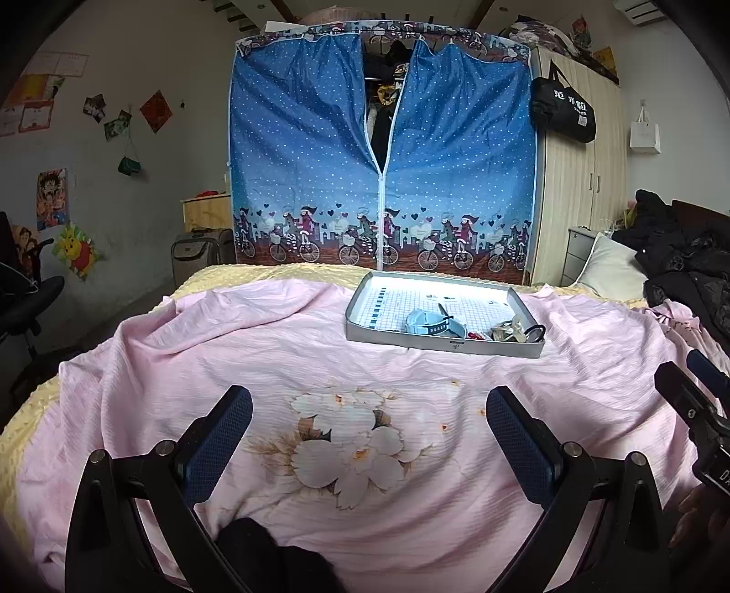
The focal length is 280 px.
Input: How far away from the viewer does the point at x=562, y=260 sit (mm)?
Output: roughly 1265 millimeters
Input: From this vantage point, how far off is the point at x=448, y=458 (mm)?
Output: roughly 222 millimeters
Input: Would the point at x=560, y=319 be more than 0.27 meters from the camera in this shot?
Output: yes
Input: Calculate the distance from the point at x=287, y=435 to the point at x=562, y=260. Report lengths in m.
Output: roughly 1.607 meters
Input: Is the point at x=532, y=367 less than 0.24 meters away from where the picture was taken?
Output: no
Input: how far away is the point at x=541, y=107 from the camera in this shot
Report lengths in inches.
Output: roughly 33.8 inches
